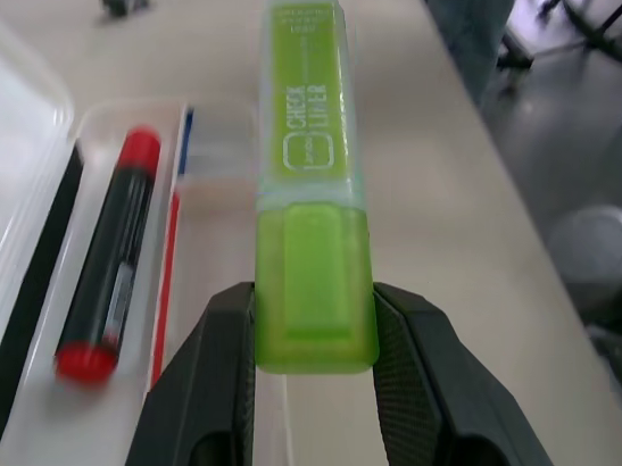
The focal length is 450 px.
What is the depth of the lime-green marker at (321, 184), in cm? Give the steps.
Actual size ≈ 2.4 cm
Endpoints: (258, 184), (362, 184)
Size in the image = 362 − 258 = 104 px
Distance from the camera = focal length × actual size ÷ size in the image = 450 × 2.4 ÷ 104 = 10.4 cm
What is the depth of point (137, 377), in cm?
14.9
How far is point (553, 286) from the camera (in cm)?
17.3
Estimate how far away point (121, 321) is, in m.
0.151
